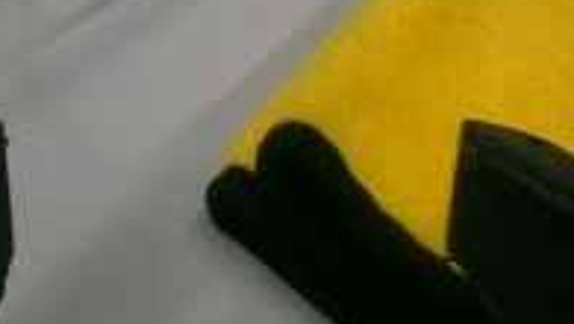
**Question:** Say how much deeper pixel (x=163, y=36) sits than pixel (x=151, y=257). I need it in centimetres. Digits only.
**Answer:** 3

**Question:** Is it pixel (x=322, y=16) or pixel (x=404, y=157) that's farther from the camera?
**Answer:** pixel (x=322, y=16)

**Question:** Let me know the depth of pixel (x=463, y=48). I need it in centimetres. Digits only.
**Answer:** 18

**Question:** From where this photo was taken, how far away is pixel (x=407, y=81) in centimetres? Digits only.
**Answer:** 17

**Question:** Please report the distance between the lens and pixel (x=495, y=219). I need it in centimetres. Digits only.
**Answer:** 9

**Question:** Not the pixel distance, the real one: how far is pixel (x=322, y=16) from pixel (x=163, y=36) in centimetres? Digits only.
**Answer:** 5

